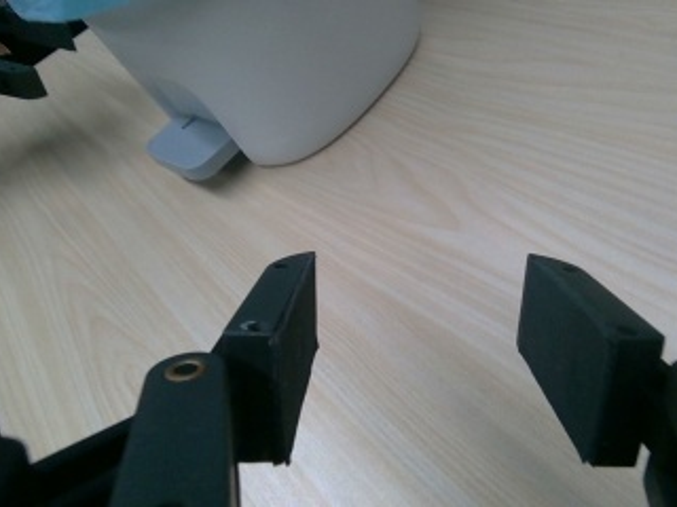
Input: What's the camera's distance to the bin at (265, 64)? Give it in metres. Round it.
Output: 0.25 m
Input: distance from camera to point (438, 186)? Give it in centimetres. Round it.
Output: 25 cm
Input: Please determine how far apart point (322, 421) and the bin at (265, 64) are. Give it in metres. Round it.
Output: 0.18 m
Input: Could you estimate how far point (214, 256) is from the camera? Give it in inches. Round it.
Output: 11 in
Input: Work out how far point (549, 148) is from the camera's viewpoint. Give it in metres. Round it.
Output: 0.24 m
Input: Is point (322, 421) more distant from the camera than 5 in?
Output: Yes
